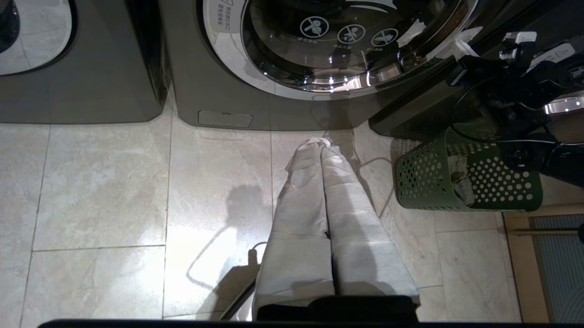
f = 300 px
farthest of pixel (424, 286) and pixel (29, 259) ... pixel (424, 286)
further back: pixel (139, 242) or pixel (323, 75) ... pixel (139, 242)
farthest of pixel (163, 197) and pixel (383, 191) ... pixel (383, 191)
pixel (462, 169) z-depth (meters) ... 1.230
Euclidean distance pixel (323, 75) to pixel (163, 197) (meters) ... 0.631
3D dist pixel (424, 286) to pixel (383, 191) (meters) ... 0.398
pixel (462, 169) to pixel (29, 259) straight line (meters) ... 1.526
